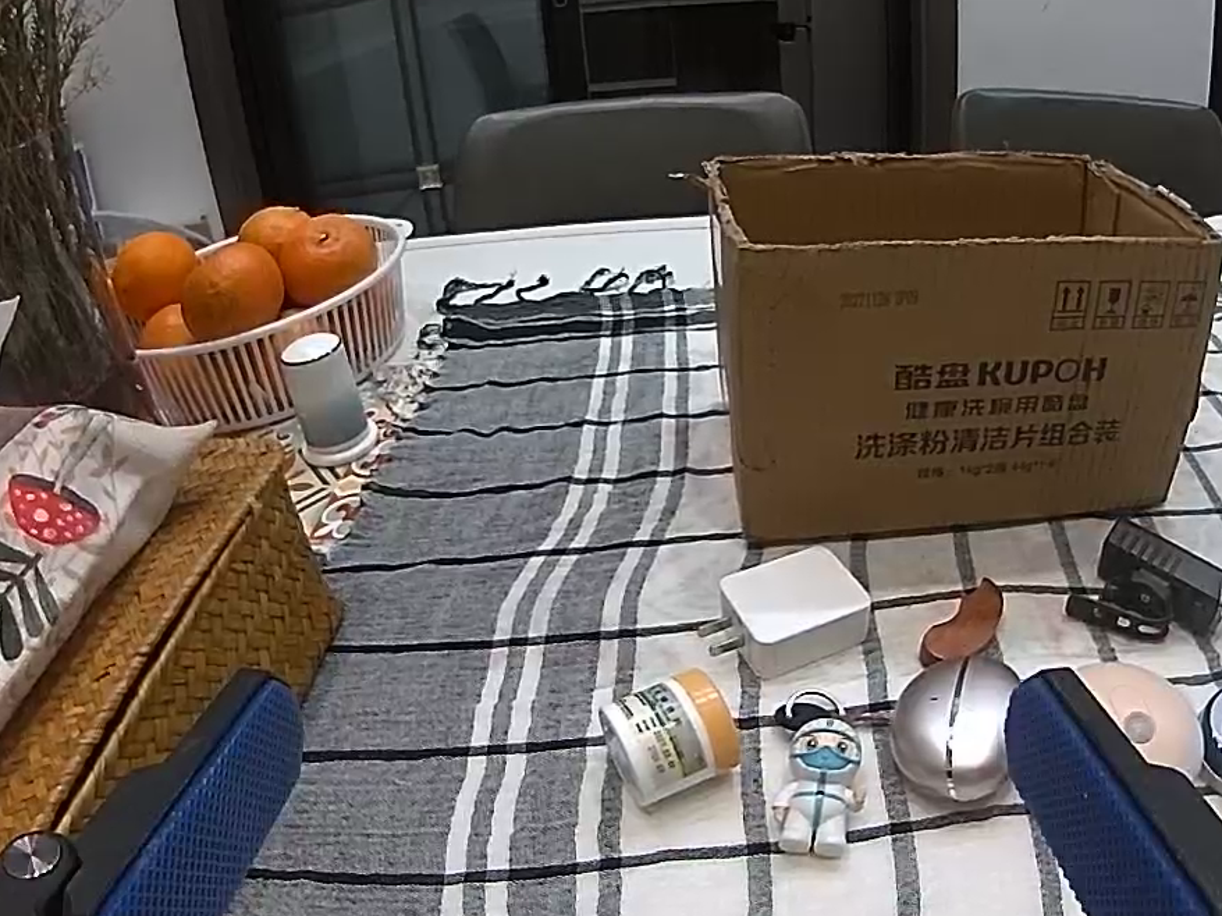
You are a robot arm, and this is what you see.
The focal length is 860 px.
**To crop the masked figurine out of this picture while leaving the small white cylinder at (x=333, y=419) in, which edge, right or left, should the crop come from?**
right

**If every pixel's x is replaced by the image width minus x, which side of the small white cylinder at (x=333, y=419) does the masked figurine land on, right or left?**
left

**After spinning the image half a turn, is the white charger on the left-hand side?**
yes

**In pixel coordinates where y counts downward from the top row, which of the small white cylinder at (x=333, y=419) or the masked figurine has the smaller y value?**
the small white cylinder

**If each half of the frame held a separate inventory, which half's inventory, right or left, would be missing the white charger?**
left

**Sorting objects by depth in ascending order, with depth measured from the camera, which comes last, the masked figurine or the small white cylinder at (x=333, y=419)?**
the small white cylinder

